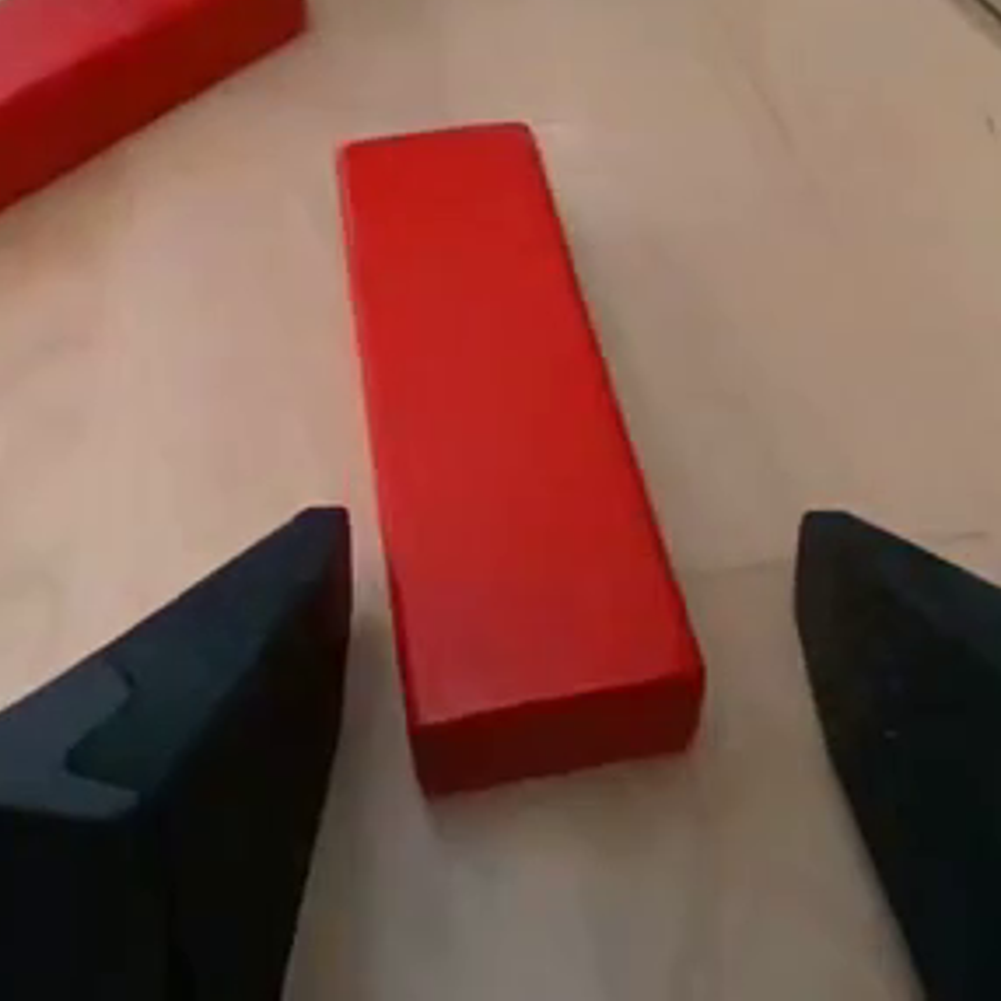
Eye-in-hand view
Give the depth of the red bar seen at (551, 663) relative to the camera. A rough figure will do. Use a full sentence.
=> Looking through the camera, the red bar seen at (551, 663) is about 9 centimetres away.
I'd like to know the width of the red bar seen at (551, 663). A rough figure will do. Use a full sentence.
=> The width of the red bar seen at (551, 663) is 2 centimetres.
